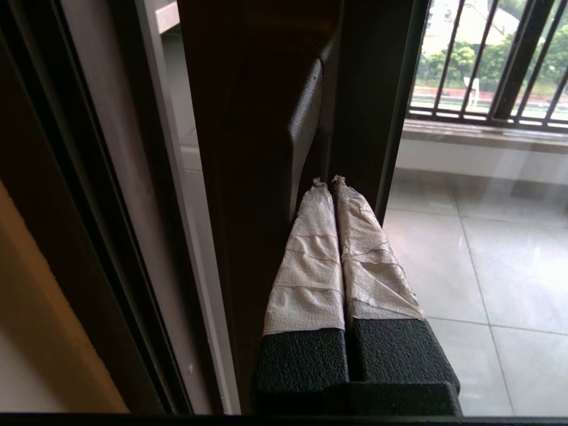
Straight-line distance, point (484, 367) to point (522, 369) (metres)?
Around 0.14 m.
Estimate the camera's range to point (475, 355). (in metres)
Roughly 1.44 m.
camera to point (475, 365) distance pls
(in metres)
1.41 m, roughly.
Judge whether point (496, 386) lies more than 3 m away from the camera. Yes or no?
No.
